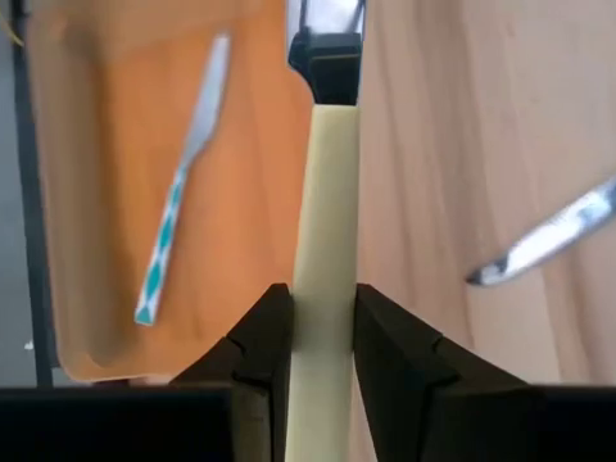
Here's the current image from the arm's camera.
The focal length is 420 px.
From this vantage point, how far off is the spot at pixel (134,371)?
=> 25.4 centimeters
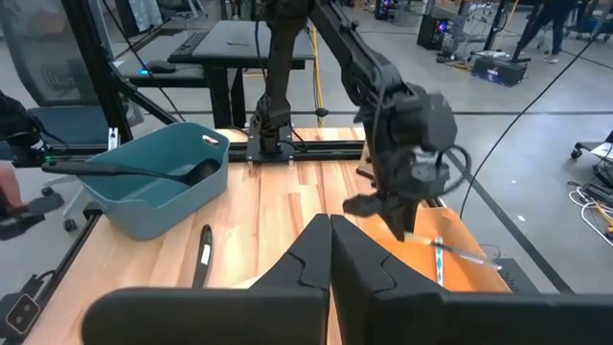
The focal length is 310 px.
From this vantage point, how far off is the spot at pixel (353,38)?
=> 48.4 centimeters
